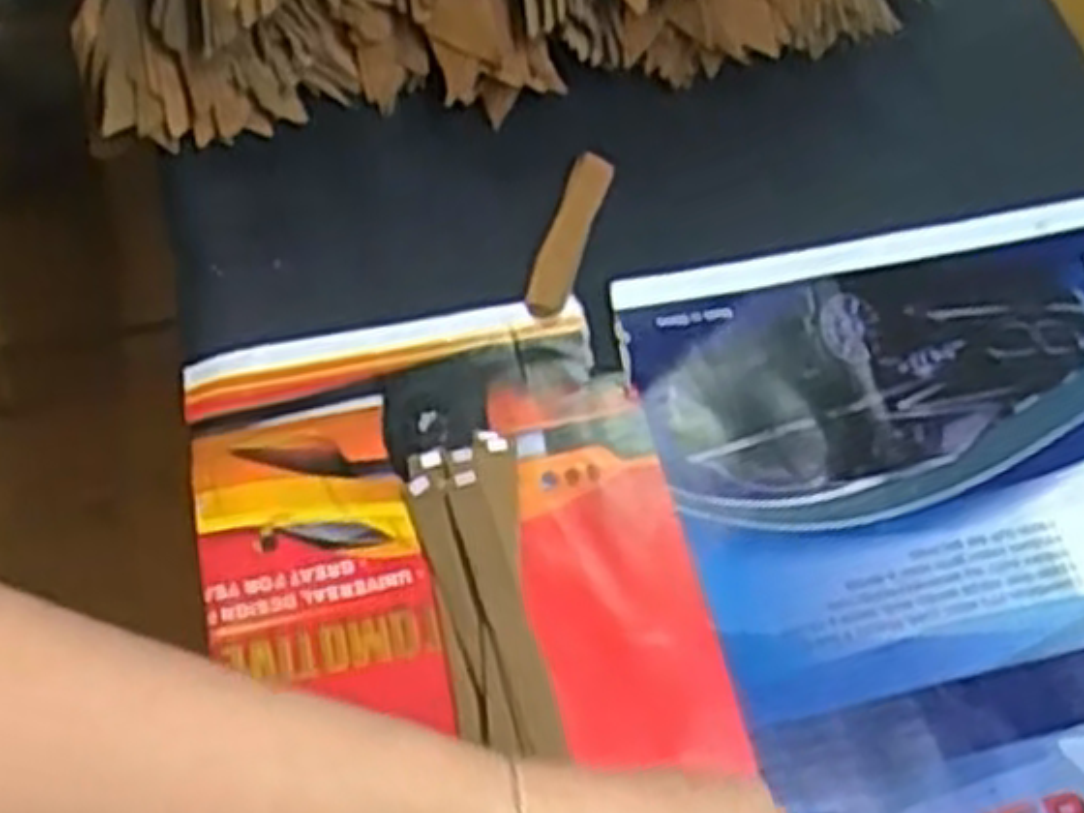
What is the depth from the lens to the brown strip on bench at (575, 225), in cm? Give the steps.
Edges: (597, 154), (538, 318)
Real span parallel to the image plane ≈ 8.7 cm
Span in the image = √((597 − 538)² + (318 − 154)²) = 174 px
Focal length ≈ 1420 px
Depth = focal length × real span / span in the image = 1420 × 8.7 / 174 = 71.0 cm
